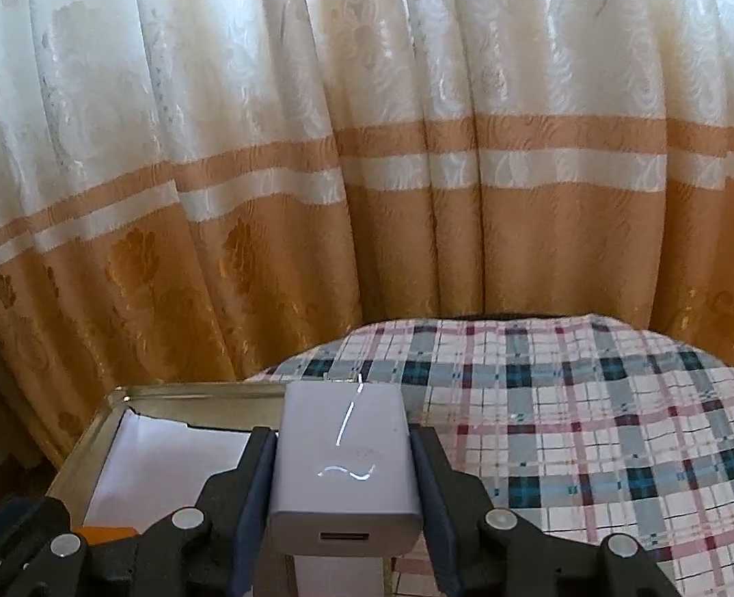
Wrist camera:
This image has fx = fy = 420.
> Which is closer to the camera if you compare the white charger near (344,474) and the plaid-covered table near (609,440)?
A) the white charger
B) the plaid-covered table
A
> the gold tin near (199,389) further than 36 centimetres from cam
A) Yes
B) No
B
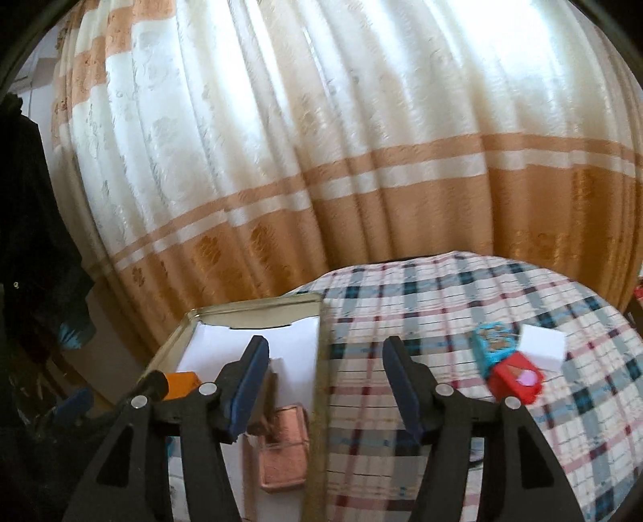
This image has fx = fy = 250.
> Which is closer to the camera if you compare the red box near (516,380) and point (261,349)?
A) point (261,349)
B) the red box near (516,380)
A
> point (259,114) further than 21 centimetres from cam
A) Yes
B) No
A
